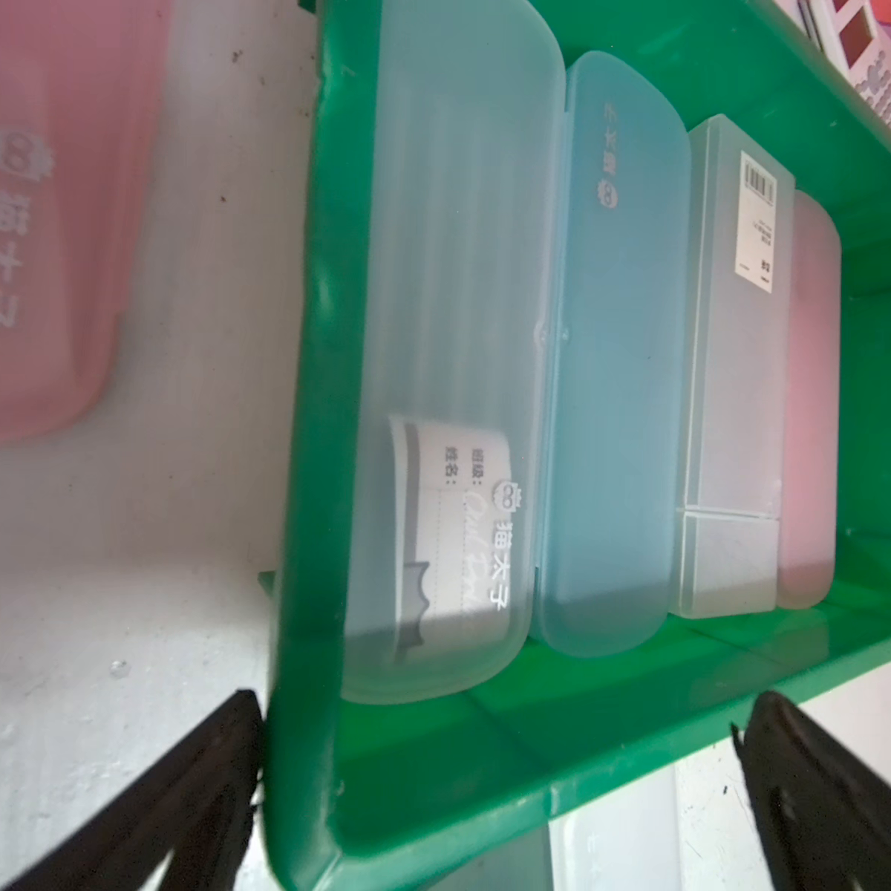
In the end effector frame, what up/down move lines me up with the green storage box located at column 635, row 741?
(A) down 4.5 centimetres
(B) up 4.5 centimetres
A
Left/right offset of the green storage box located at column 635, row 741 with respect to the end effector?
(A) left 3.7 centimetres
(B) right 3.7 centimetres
B
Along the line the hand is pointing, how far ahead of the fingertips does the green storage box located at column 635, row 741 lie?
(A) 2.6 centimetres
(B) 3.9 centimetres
A
